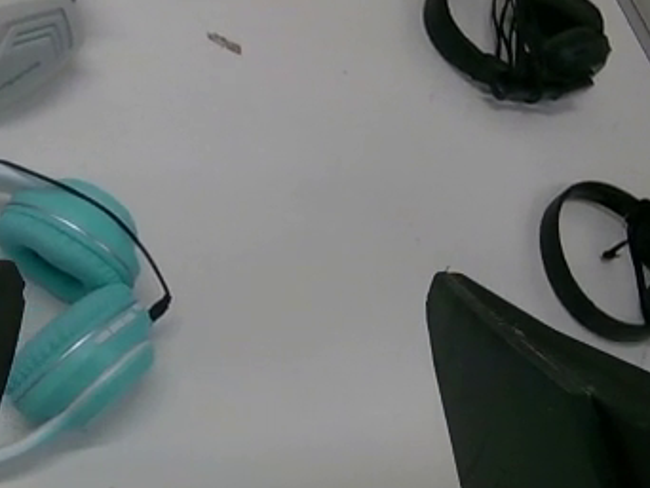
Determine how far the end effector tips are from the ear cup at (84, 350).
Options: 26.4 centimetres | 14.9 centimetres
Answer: 26.4 centimetres
